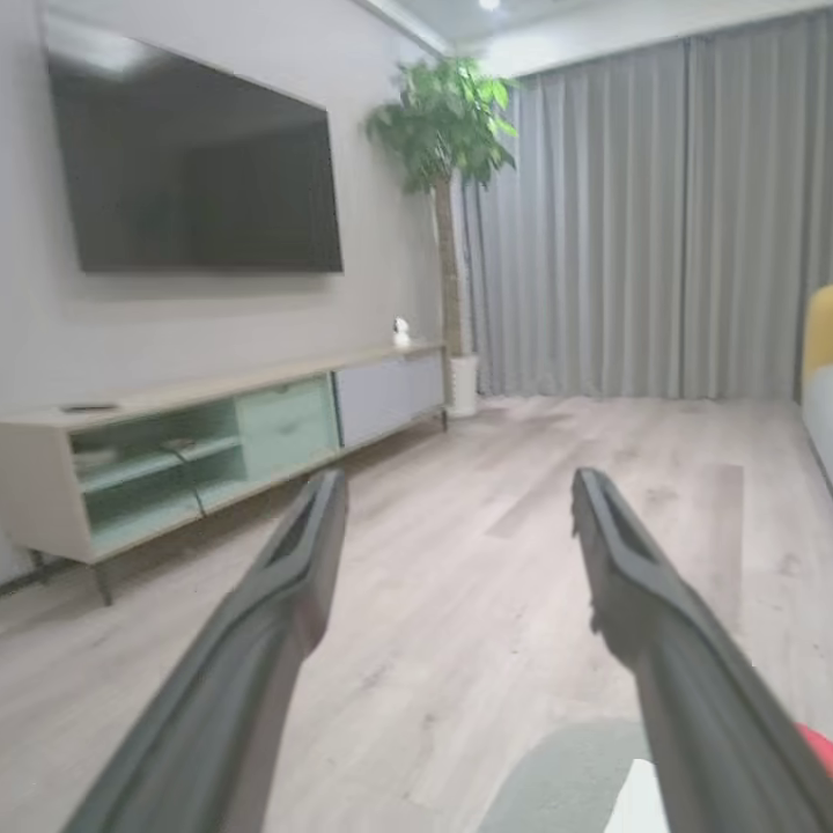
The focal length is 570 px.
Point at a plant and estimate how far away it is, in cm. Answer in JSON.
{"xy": [442, 125], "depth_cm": 288.4}
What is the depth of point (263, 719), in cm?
6.7
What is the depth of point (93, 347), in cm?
176.9
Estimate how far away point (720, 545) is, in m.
1.579
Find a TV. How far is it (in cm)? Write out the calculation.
Location: (196, 152)
Opposite edges: (191, 270), (193, 61)
Apparent size = √((193 − 191)² + (270 − 61)²) = 209 px
True size ≈ 71.3 cm
Distance = focal length × true size ÷ apparent size = 570 × 71.3 ÷ 209 = 194.5 cm
